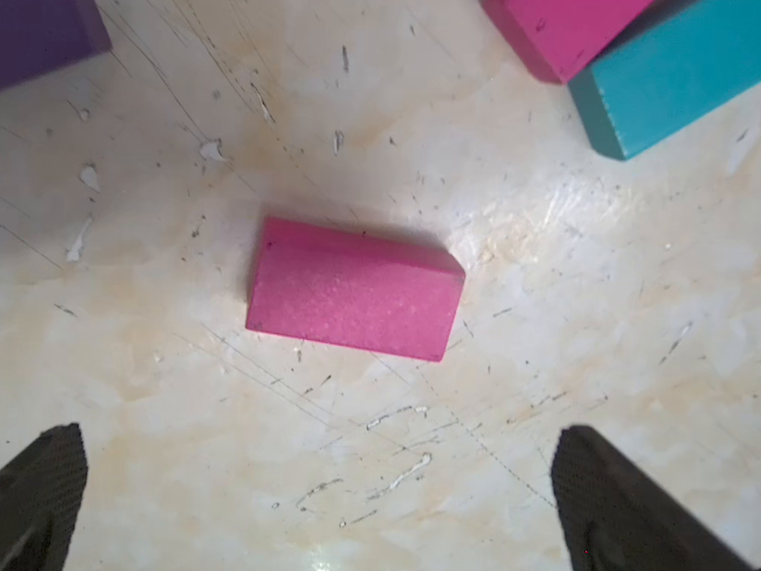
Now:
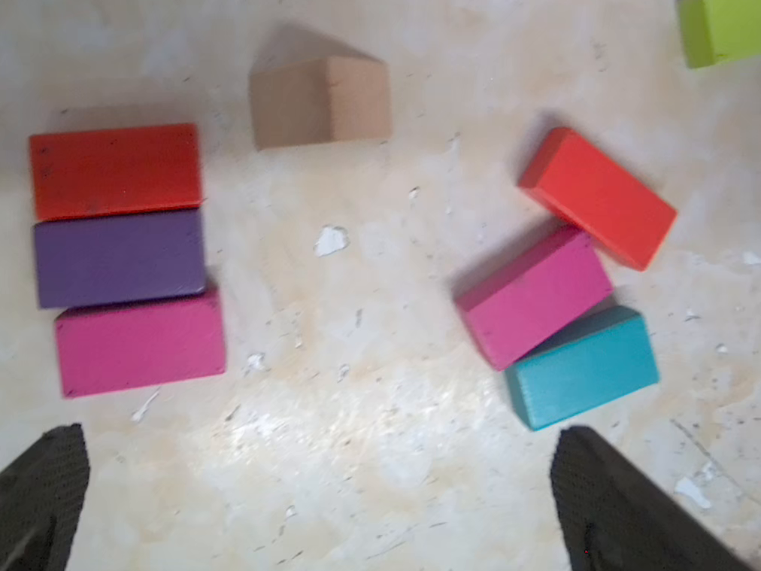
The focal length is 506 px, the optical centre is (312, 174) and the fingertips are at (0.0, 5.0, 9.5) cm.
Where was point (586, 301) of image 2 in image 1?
out of view
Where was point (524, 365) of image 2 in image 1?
[603, 66]
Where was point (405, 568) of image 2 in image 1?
[468, 370]
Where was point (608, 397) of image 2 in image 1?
[734, 91]
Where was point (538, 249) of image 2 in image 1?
out of view
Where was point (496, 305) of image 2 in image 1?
out of view
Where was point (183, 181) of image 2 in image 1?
out of view
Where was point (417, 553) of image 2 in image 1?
[481, 350]
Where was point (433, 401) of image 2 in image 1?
[474, 155]
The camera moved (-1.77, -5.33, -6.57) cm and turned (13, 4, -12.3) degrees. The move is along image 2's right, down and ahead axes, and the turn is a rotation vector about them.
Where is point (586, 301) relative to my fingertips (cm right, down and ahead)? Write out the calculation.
In image 1: out of view, so can't triangulate
Depth by eye ≈ 21.2 cm
Right of the camera ≈ 11.5 cm
Down from the camera ≈ 5.0 cm
Offset = (right, down, depth) - fingertips = (11.5, 5.0, 21.2) - (0.0, 5.0, 9.5) = (11.5, 0.0, 11.7) cm
Is that point where the fingertips would close? no
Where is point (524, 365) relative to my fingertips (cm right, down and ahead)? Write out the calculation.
In image 1: (603, 66)
Lens distortion: small, but non-square pixels can throw off triangulation
Depth by eye ≈ 20.9 cm
Right of the camera ≈ 8.8 cm
Down from the camera ≈ 7.4 cm
Offset = (right, down, depth) - fingertips = (8.8, 7.4, 20.9) - (0.0, 5.0, 9.5) = (8.8, 2.4, 11.4) cm
Is that point where the fingertips would close? no
